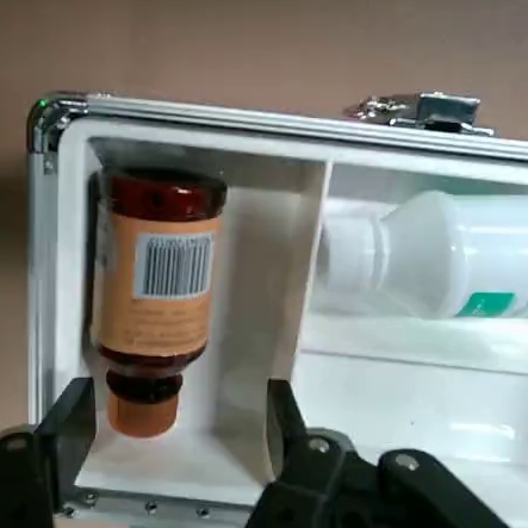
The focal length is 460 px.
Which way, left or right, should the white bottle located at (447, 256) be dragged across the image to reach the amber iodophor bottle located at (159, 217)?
Left
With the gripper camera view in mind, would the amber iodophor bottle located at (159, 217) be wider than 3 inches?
No
